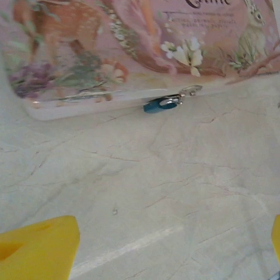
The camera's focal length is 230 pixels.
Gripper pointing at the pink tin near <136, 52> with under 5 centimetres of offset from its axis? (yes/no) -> no
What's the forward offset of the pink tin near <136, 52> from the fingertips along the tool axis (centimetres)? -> 10.1
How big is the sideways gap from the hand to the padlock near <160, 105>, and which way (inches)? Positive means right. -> -0.5
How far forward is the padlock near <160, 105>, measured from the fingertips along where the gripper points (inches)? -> 5.5
